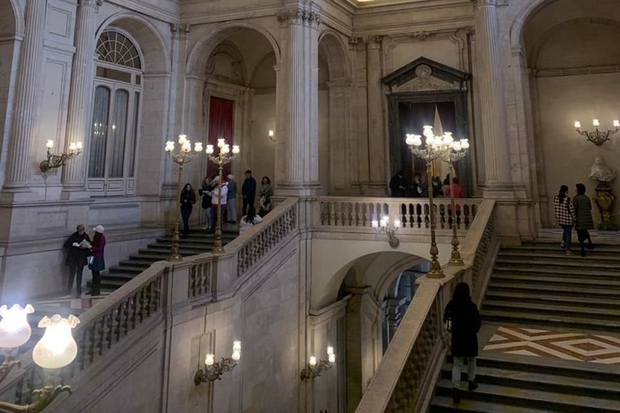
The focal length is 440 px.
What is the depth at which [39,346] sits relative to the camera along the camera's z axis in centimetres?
291

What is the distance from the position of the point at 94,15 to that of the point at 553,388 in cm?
1354

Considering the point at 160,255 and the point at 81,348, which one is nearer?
the point at 81,348

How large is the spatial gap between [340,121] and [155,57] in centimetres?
689

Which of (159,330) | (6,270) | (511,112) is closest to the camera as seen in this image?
(159,330)

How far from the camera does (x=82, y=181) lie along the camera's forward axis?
1195 cm

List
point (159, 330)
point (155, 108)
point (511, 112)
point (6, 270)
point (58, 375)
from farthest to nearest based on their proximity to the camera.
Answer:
point (155, 108) > point (511, 112) > point (6, 270) > point (159, 330) > point (58, 375)

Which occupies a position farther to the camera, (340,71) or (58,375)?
(340,71)

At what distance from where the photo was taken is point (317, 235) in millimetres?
13023

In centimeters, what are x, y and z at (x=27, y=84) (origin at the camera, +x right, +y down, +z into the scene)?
(-687, -297, 1069)

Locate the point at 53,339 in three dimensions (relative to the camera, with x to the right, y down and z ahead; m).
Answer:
(-1.69, 0.88, 2.91)

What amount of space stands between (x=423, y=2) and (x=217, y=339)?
43.8 ft

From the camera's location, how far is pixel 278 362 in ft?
39.4

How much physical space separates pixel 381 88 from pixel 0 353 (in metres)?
13.9

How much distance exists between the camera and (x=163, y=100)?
14.8m

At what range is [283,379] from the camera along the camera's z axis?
1226 centimetres

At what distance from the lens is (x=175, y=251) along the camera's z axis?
344 inches

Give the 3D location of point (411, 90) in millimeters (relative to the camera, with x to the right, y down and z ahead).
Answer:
(3697, -4236, 15984)

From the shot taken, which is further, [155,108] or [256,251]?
[155,108]

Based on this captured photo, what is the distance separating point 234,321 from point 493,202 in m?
7.18

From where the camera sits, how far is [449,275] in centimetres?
725

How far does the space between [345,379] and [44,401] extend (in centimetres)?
1373

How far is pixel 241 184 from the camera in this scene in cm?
1784
